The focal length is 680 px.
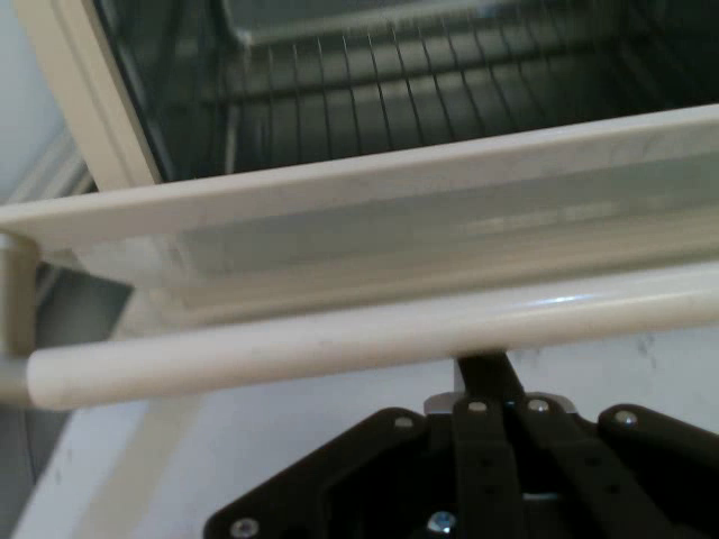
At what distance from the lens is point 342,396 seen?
424 millimetres

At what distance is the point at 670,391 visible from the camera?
399mm

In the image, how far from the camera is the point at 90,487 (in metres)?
0.40

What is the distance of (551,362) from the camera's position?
0.42 metres

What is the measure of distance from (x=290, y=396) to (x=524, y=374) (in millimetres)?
146

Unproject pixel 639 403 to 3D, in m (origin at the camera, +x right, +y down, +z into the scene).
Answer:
(0.161, 0.078, 0.395)

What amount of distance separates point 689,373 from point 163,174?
1.082ft

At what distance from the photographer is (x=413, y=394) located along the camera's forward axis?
0.42m

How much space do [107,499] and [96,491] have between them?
10 mm

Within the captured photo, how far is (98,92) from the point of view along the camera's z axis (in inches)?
13.10

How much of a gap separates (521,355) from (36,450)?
1.013ft

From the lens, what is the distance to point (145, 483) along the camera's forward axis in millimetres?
401

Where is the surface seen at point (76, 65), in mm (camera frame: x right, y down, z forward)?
(-132, -95, 320)

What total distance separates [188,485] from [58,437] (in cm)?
10.0

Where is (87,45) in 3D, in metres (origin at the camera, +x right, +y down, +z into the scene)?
(-0.125, -0.103, 0.315)

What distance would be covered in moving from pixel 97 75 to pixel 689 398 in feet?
1.19

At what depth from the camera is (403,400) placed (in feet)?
1.37

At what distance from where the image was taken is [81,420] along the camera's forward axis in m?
0.44
